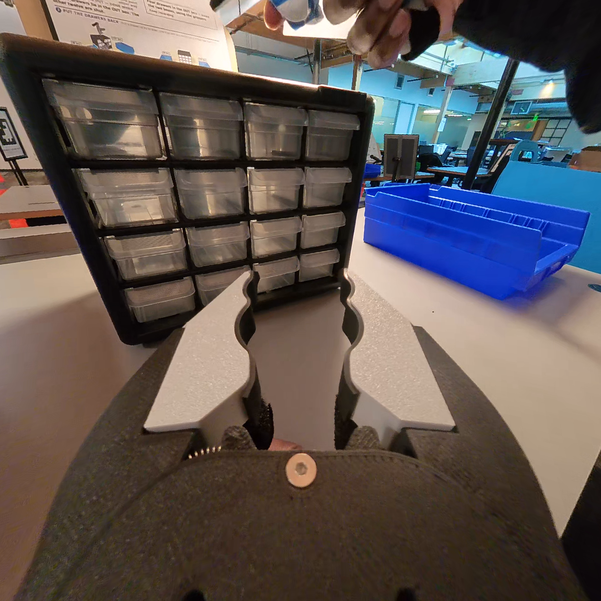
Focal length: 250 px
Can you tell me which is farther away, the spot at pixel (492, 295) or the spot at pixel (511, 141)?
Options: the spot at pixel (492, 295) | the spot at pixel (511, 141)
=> the spot at pixel (511, 141)
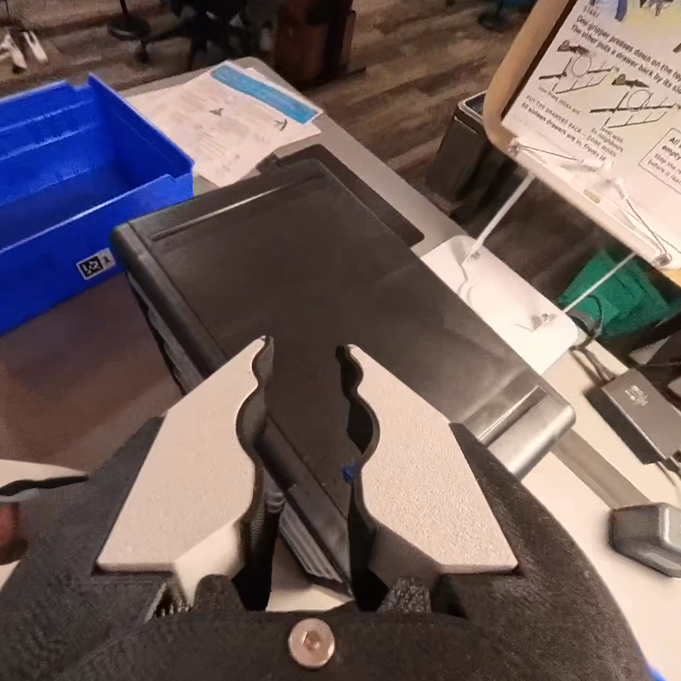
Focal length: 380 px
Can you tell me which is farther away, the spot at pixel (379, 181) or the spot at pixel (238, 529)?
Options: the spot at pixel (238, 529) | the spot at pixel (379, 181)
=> the spot at pixel (379, 181)
